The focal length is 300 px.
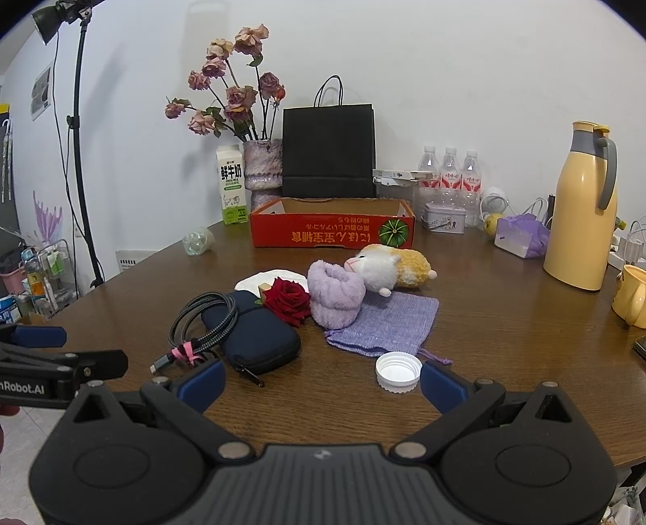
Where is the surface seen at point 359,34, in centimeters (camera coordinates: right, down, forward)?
(10.4, -76.6, 64.6)

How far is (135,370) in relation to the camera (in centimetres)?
26.4

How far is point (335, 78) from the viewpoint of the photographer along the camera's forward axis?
73.0 centimetres

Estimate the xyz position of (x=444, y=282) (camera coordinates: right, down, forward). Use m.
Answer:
(0.187, -0.014, 0.443)

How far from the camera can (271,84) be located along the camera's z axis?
618 millimetres

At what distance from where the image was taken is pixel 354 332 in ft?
1.02

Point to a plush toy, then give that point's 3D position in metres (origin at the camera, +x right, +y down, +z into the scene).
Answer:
(387, 268), at (0.072, -0.026, 0.339)

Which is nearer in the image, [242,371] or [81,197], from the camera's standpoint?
[242,371]

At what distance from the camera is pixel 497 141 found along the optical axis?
27.18 inches

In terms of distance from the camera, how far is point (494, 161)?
0.72 meters

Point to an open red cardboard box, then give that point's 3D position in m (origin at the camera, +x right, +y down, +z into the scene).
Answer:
(331, 230), at (0.013, -0.118, 0.573)

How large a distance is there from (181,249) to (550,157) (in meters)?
1.07

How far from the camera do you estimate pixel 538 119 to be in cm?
61.5

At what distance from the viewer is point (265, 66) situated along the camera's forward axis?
2.464 feet

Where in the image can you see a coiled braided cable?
(202,323)

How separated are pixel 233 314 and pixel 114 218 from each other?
1310mm

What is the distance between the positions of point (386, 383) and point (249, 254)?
418 mm

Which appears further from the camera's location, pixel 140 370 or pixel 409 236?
pixel 409 236

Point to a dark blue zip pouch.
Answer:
(258,331)

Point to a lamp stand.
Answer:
[77,154]

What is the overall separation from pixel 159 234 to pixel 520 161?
1.37 metres

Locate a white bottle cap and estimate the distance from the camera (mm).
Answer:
[397, 371], 245 mm

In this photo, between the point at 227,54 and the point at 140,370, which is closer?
the point at 140,370
